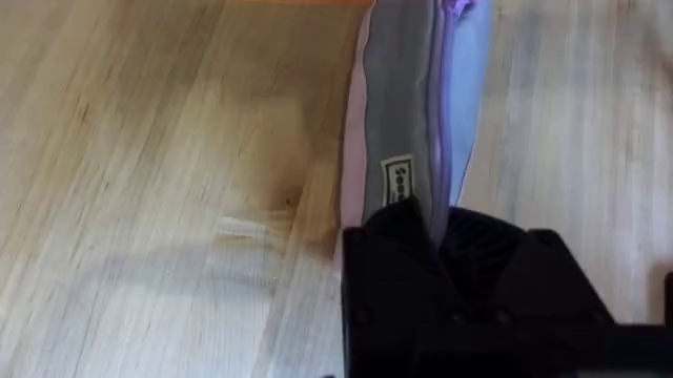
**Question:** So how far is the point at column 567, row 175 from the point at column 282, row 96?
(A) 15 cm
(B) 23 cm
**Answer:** B

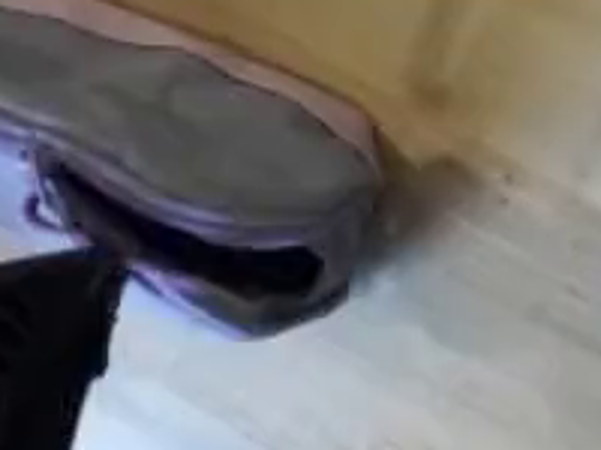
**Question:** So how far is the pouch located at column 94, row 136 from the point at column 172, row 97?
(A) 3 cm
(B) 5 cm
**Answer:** A

